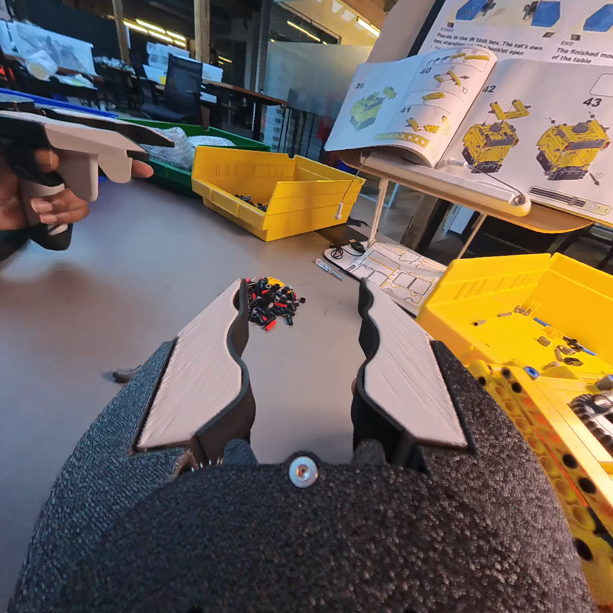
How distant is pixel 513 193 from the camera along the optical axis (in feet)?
0.903

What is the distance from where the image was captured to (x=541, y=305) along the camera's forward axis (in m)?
0.413

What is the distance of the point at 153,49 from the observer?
13.599 ft

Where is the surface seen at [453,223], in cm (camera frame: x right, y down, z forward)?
(194.2, -109.8, 339.7)

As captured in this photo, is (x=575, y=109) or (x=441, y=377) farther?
(x=575, y=109)

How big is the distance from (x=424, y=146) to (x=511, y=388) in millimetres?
286

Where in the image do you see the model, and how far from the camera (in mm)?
(544,408), 113 mm

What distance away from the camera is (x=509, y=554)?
0.042 metres

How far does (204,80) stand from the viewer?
3.007 m

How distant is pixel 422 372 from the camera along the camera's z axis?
7.9cm

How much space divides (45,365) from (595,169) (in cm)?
51.3

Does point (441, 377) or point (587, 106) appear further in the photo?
point (587, 106)

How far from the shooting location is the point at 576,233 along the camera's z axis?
1601 mm

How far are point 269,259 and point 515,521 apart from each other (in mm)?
380

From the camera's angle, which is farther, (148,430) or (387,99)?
(387,99)

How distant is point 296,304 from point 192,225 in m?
0.256

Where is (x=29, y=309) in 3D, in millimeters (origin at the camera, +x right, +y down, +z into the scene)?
(-246, 2, 229)

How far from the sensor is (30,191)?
23.7 centimetres
